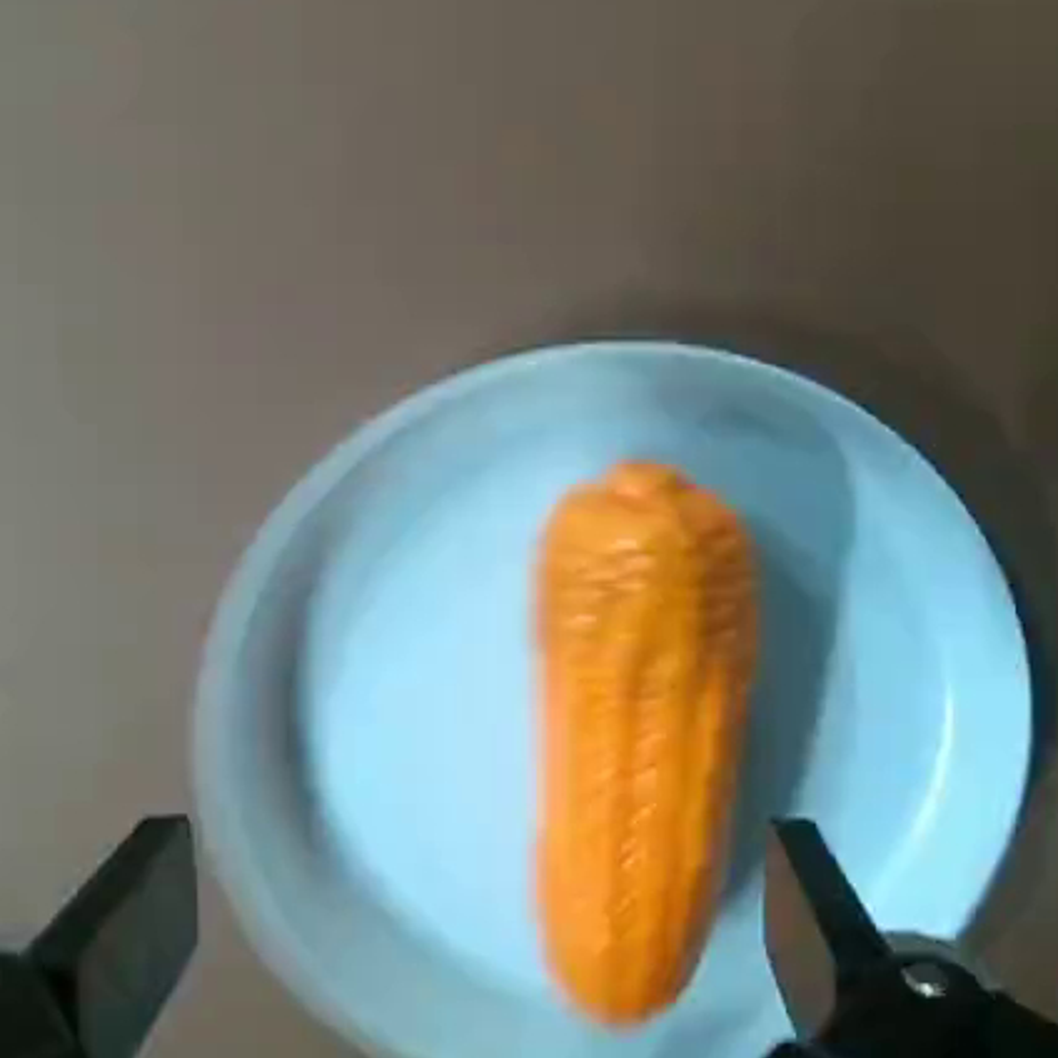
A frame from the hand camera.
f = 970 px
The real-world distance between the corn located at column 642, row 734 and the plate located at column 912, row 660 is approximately 0.08 m.
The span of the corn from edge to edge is 0.04 m.
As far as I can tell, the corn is 0.18 m from the camera.
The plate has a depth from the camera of 0.22 m.
